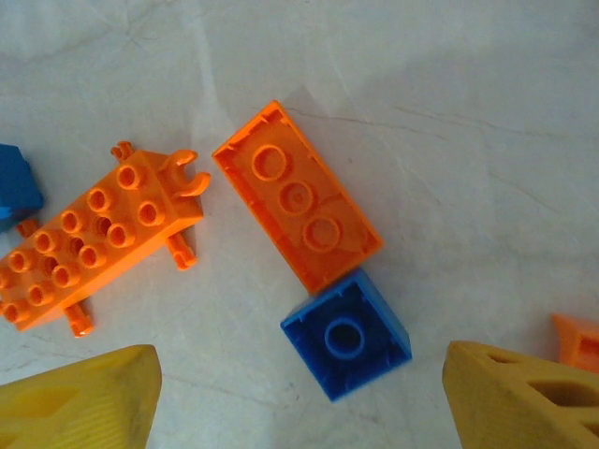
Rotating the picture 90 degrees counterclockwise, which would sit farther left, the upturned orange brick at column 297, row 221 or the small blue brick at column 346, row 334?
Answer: the upturned orange brick
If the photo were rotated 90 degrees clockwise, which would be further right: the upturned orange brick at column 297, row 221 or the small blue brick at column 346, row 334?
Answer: the upturned orange brick
